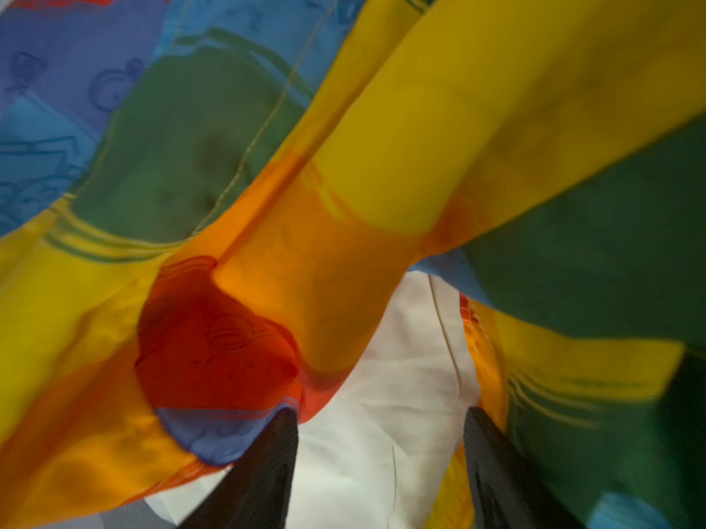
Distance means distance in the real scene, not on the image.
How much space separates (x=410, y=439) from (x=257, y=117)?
0.13 m

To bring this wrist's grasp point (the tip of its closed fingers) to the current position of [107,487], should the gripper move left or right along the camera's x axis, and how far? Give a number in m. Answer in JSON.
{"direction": "left", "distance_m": 0.083}

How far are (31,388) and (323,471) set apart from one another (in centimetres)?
12.1

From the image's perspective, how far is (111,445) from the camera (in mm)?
98

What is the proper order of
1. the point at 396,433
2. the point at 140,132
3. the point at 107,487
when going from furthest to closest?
the point at 396,433, the point at 107,487, the point at 140,132

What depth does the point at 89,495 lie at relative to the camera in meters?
0.10

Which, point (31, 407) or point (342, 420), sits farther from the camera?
point (342, 420)

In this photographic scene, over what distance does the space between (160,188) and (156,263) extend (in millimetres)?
20

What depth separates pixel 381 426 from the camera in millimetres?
134

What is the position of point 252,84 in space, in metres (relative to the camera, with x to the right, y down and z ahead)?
(-0.024, -0.040, 0.072)

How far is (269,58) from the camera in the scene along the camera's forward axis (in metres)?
0.07

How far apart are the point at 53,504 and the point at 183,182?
0.319 ft

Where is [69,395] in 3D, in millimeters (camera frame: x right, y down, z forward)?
(-79, 34, 92)

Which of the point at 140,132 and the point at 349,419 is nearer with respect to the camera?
the point at 140,132

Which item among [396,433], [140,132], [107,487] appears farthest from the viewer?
[396,433]

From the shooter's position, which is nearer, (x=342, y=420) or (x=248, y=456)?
(x=248, y=456)

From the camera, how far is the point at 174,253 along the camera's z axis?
84 millimetres

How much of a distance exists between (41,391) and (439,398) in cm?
12.3

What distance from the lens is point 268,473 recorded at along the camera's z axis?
0.248 feet

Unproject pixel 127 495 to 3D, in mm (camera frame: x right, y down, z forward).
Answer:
(-72, 69, 104)

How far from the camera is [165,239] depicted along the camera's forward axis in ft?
0.26

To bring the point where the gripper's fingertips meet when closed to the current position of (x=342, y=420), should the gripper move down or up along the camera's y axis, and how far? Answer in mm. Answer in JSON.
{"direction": "down", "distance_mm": 22}

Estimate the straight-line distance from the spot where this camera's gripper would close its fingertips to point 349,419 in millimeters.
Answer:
51

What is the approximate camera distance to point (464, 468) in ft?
0.36

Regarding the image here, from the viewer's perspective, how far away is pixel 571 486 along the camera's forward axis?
0.07 meters

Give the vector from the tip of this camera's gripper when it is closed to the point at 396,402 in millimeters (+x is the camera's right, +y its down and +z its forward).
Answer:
(12, 8, 33)

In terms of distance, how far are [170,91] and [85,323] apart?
6.0 cm
